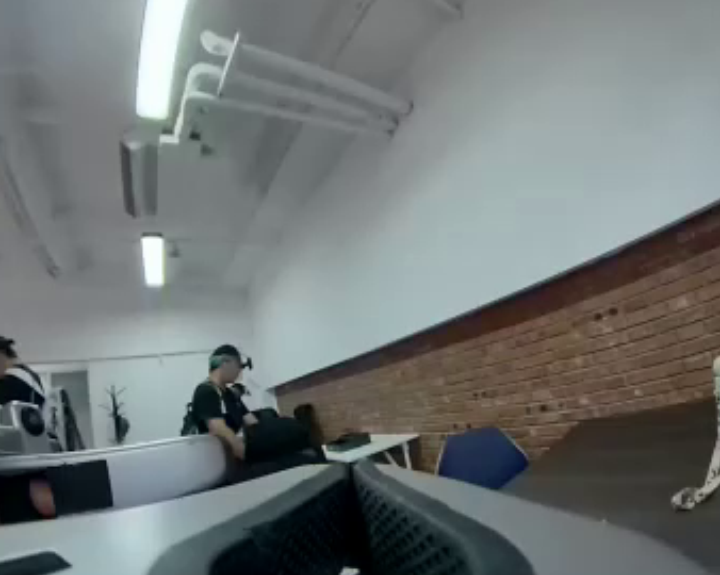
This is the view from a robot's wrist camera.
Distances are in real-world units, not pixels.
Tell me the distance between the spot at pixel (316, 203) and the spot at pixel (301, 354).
1.72 m
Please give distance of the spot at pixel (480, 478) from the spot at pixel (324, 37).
2.97 m
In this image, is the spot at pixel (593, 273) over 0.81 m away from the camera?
yes
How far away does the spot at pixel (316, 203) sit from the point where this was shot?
3.28 m
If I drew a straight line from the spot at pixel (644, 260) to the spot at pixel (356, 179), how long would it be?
2.16 m
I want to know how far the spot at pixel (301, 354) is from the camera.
3.65 m
